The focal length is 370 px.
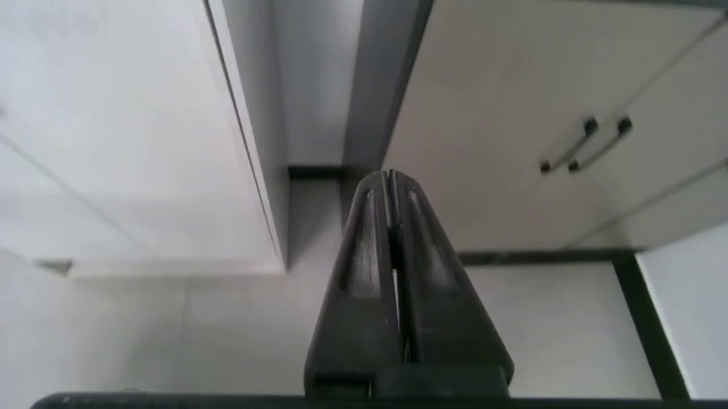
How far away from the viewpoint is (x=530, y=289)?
1.191 meters

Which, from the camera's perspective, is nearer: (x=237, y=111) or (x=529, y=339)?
(x=237, y=111)

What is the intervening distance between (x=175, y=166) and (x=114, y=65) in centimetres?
20.7

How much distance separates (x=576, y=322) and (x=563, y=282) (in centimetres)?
12.7

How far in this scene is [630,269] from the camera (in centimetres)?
125.2

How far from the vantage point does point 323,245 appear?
1.155m

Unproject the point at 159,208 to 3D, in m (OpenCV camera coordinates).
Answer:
(-0.386, 0.010, 0.705)

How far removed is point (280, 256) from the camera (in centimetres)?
99.9

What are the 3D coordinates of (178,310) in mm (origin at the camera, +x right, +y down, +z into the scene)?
(-507, 296, 1016)

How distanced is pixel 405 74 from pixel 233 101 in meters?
0.223

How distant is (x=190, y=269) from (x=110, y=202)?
1.382ft

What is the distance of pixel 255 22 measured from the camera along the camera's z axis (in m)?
0.524

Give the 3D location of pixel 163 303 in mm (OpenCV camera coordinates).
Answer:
(-549, 278, 1016)

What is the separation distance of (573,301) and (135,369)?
51.26 inches

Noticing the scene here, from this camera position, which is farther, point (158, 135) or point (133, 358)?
point (133, 358)

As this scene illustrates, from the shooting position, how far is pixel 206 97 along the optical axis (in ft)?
1.503

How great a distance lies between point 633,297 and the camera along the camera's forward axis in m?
1.237

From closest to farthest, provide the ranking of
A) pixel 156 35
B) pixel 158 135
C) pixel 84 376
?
pixel 156 35, pixel 158 135, pixel 84 376

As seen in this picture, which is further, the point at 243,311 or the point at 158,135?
the point at 243,311

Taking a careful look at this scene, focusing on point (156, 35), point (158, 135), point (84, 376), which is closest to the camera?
point (156, 35)

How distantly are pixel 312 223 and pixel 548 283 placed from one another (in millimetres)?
793

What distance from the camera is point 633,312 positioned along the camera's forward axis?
122.7 centimetres

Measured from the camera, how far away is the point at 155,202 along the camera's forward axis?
0.684m
